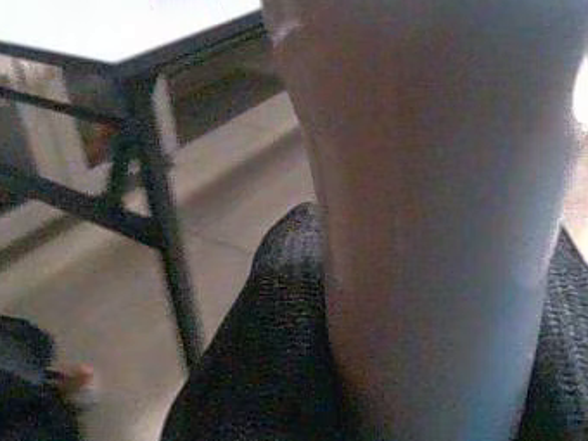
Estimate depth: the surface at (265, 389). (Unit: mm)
63 mm
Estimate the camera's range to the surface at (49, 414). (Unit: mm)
992 mm
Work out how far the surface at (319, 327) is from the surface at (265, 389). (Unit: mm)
8 mm
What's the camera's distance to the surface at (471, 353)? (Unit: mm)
57 mm
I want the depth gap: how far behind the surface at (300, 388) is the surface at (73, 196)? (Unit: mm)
832 mm
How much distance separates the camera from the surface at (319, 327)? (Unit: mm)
68 mm
